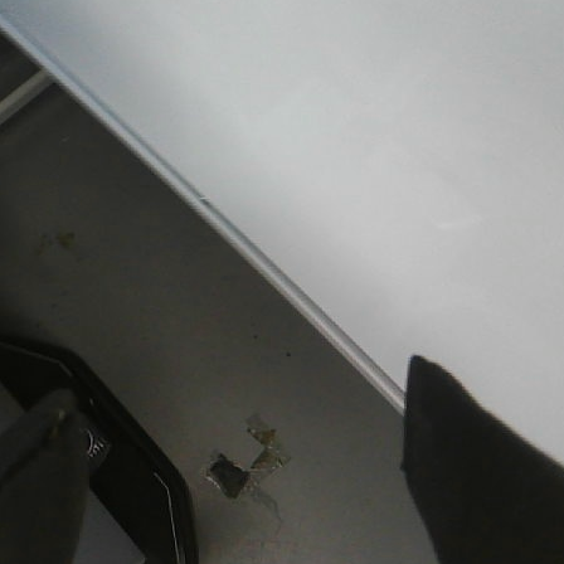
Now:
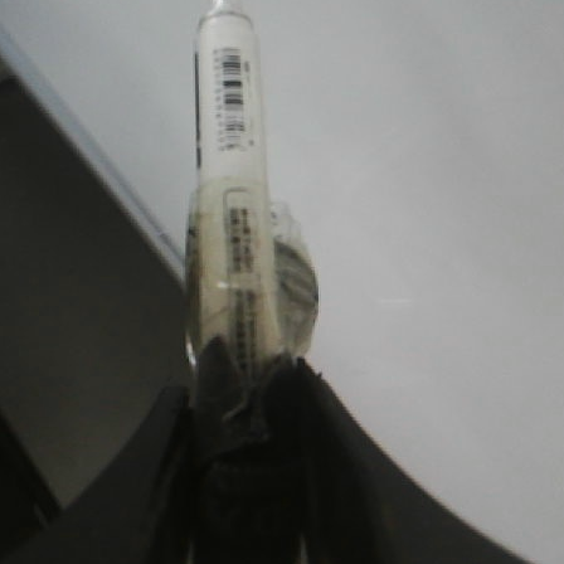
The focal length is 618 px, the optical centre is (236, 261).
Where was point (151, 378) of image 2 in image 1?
[239, 337]
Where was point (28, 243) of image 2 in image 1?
[105, 232]
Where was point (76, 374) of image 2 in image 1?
[169, 344]
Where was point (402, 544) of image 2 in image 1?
on the gripper
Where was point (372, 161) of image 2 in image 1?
[377, 93]
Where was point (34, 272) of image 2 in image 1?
[115, 257]
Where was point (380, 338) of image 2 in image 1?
[417, 257]
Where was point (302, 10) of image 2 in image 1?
out of view
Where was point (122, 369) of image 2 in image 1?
[211, 333]
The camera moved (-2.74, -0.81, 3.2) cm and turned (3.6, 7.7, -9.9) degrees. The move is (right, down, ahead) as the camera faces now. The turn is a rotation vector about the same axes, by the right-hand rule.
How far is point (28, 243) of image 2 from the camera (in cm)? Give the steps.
In image 1: (105, 232)
Lens distortion: small
With the camera's turn undone = (105, 232) rotated by (-3.6, -7.7, 9.9) degrees = (20, 240)
Parallax in x = 20 − 28 = -8 px, too small to triangulate
Depth by eye ≈ 112.3 cm
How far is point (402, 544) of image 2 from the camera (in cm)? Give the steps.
In image 1: it moves with the camera, so can't triangulate
Depth by eye ≈ 6.5 cm
